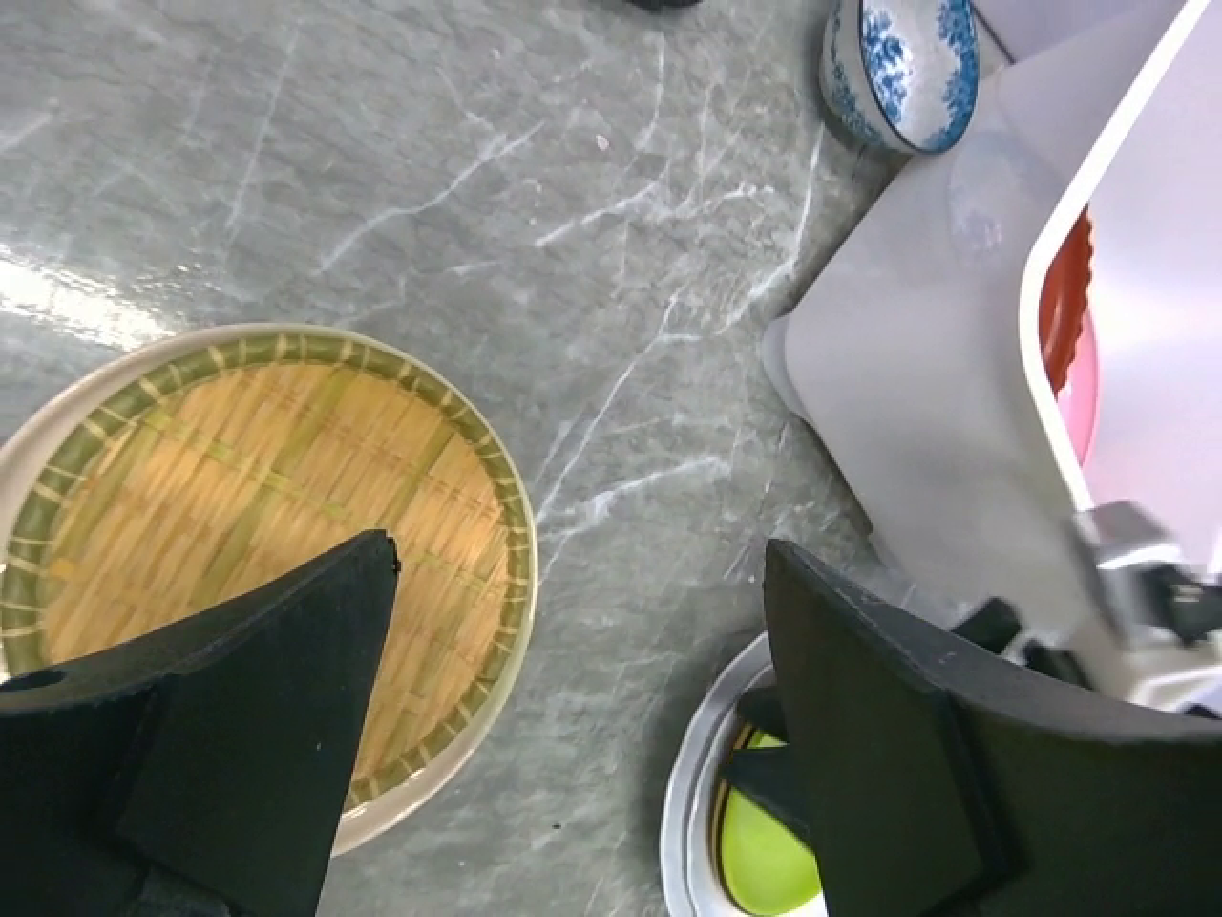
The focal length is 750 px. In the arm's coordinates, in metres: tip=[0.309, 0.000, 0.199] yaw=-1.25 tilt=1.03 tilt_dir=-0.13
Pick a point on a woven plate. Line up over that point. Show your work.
Woven plate: at (264, 447)
Where the gripper would land: (335, 505)
Error right in the picture: about -0.027 m
Error up in the picture: about 0.021 m
Picture right, in the arm's axes = (cos(yaw), sin(yaw)) = (cos(-1.25), sin(-1.25)) = (0.315, -0.949)
Picture up, in the arm's axes = (-sin(yaw), cos(yaw)) = (0.949, 0.315)
Move = error right * picture right + error up * picture up = -0.027 * (0.315, -0.949) + 0.021 * (0.949, 0.315) = (0.011, 0.032) m
Target = tip + move = (0.309, 0.000) + (0.011, 0.032) = (0.320, 0.032) m
Length of the move = sqrt(0.011^2 + 0.032^2) = 0.034 m
Lined up already (within 0.02 m)? 0.034 >= 0.02, so no
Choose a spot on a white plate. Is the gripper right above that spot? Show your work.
White plate: at (31, 447)
Where the gripper would land: (335, 505)
Error right in the picture: about -0.093 m
Error up in the picture: about 0.020 m
Picture right, in the arm's axes = (cos(yaw), sin(yaw)) = (cos(-1.25), sin(-1.25)) = (0.315, -0.949)
Picture up, in the arm's axes = (-sin(yaw), cos(yaw)) = (0.949, 0.315)
Move = error right * picture right + error up * picture up = -0.093 * (0.315, -0.949) + 0.020 * (0.949, 0.315) = (-0.010, 0.095) m
Target = tip + move = (0.309, 0.000) + (-0.010, 0.095) = (0.299, 0.095) m
Length of the move = sqrt((-0.010)^2 + 0.095^2) = 0.096 m
Lined up (within 0.02 m)? 0.096 >= 0.02, so no
